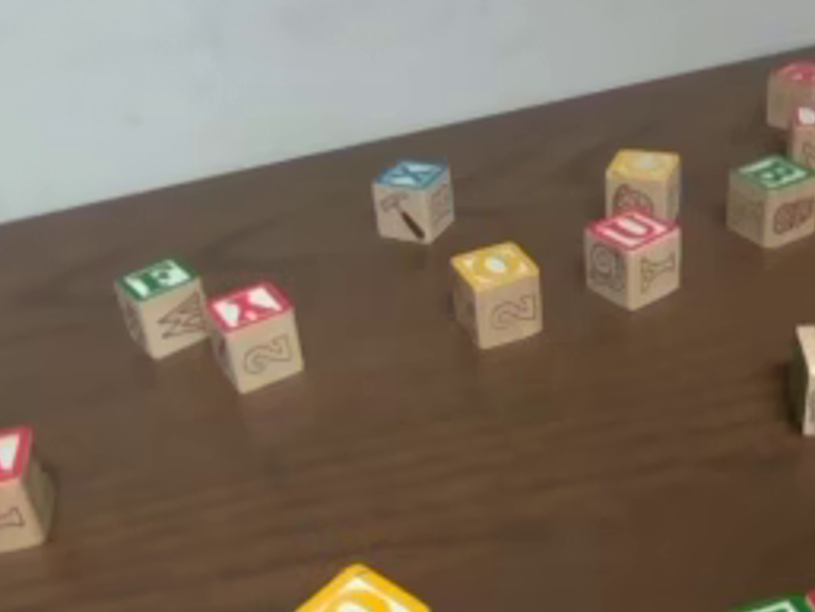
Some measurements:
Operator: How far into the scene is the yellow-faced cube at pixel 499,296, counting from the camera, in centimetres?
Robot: 42.2 centimetres
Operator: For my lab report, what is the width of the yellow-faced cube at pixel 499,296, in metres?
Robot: 0.036 metres
